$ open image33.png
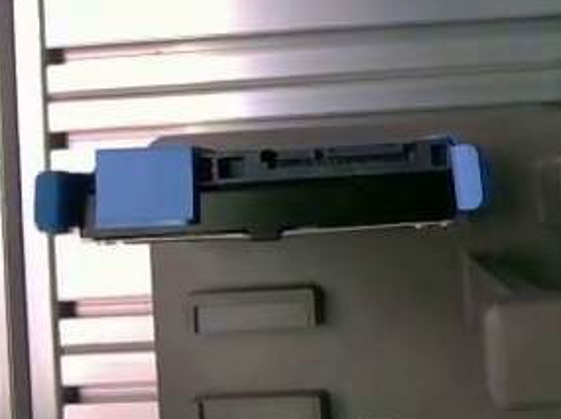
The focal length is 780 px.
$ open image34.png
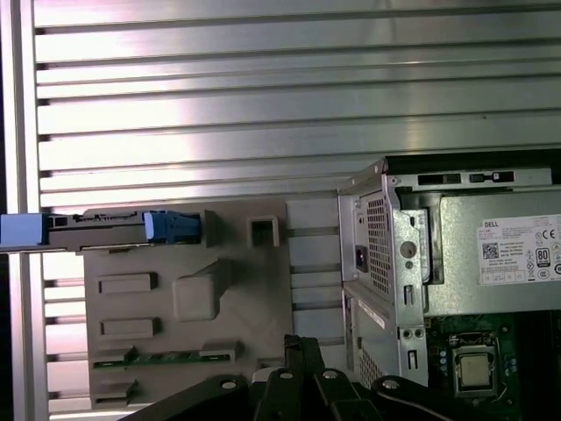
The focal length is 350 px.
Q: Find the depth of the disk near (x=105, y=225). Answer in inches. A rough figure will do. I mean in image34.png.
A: about 9in
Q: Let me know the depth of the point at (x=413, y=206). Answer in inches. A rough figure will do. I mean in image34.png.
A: about 8in
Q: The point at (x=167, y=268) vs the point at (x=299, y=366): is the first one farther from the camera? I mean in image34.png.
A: yep
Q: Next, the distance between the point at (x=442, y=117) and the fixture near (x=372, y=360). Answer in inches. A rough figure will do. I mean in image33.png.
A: about 4in
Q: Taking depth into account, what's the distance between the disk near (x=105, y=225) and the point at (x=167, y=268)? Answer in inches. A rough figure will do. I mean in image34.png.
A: about 6in
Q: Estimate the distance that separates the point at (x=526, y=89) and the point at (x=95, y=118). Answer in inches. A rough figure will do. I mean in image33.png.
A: about 8in
